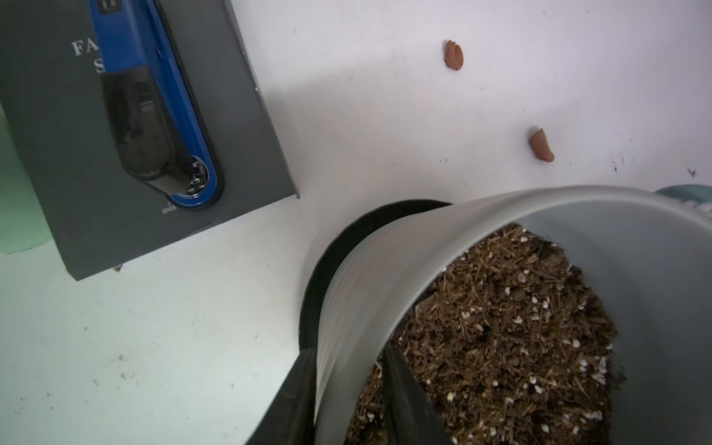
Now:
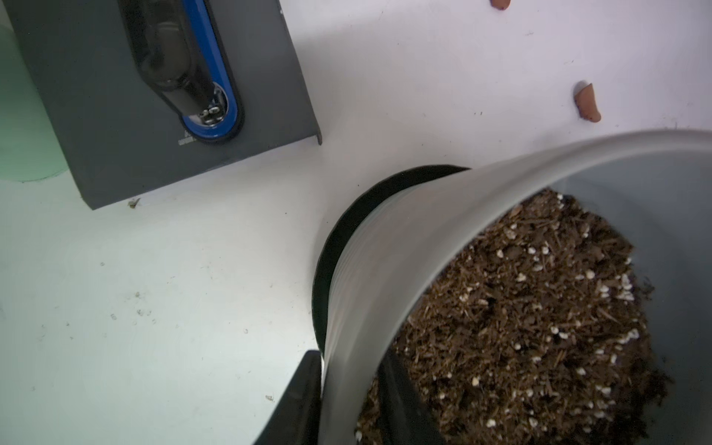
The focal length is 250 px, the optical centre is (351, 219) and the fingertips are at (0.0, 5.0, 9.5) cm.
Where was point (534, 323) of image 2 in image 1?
[516, 366]
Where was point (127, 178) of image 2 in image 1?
[111, 248]
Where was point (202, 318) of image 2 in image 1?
[187, 376]
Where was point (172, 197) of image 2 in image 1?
[157, 257]
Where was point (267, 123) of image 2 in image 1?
[247, 187]
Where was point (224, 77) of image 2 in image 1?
[204, 149]
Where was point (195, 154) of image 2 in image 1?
[178, 221]
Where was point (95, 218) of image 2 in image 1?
[79, 286]
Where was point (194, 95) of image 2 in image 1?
[176, 178]
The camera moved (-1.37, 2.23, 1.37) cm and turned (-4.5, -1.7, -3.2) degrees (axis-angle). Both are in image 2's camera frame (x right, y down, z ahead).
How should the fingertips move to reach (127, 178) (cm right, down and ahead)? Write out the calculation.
In image 1: (111, 248)
Lens distortion: small, but non-square pixels can throw off triangulation
Depth by eye ≈ 17.2 cm
Right of the camera = (x − centre x) × depth ÷ focal length = (127 − 351) × 17.2 ÷ 250 = -15.4 cm
Down from the camera = (y − centre y) × depth ÷ focal length = (178 − 219) × 17.2 ÷ 250 = -2.8 cm
From the fingertips = (right, down, depth) − fingertips = (-15.4, -2.8, 17.2) − (0.0, 5.0, 9.5) = (-15.4, -7.8, 7.7) cm
Between the fingers? no
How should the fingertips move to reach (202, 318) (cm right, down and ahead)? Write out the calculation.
In image 1: (187, 376)
Lens distortion: small, but non-square pixels can throw off triangulation
Depth by eye ≈ 22.3 cm
Right of the camera ≈ -13.3 cm
Down from the camera ≈ 8.3 cm
From the fingertips = (right, down, depth) − fingertips = (-13.3, 8.3, 22.3) − (0.0, 5.0, 9.5) = (-13.3, 3.3, 12.8) cm
Between the fingers? no
